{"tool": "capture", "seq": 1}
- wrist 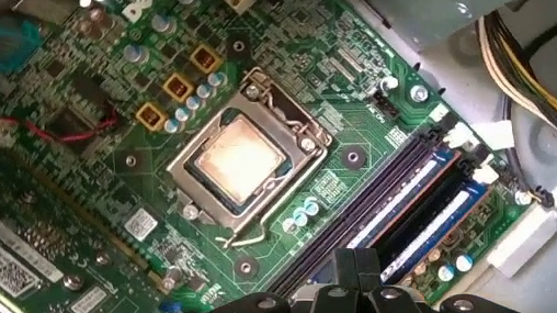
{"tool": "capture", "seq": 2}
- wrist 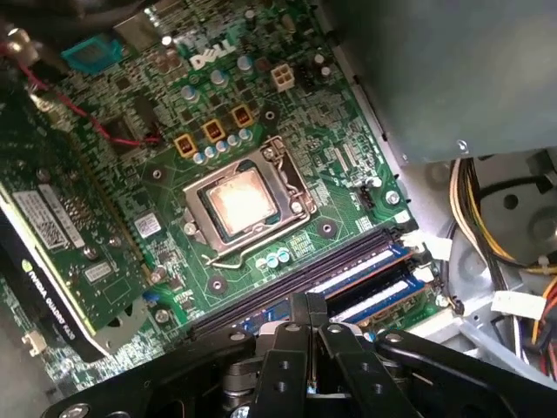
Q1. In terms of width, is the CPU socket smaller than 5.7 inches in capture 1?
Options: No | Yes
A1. Yes

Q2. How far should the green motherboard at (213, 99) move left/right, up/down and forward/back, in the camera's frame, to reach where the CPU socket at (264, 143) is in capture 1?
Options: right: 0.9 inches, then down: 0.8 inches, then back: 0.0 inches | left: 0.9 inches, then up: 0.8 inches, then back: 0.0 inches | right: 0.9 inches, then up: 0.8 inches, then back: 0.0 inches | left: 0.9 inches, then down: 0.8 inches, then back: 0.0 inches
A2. right: 0.9 inches, then down: 0.8 inches, then back: 0.0 inches

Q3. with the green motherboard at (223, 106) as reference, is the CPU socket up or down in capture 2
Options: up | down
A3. down

